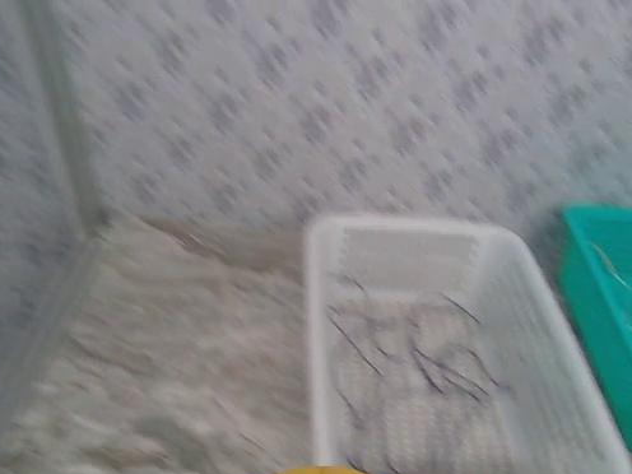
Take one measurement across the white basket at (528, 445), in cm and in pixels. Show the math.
Physical size ≈ 26.7 cm
Opposite edges: (310, 369), (585, 362)
Apparent size = √((585 − 310)² + (369 − 362)²) = 275 px
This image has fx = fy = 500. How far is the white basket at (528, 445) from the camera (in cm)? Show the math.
Depth = focal length × physical size / apparent size = 500 × 26.7 / 275 = 48.5 cm
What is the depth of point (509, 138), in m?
0.618
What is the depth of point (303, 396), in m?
0.546
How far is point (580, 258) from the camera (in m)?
0.615
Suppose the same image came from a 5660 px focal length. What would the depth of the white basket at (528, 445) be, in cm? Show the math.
Depth = focal length × physical size / apparent size = 5660 × 26.7 / 275 = 549.5 cm
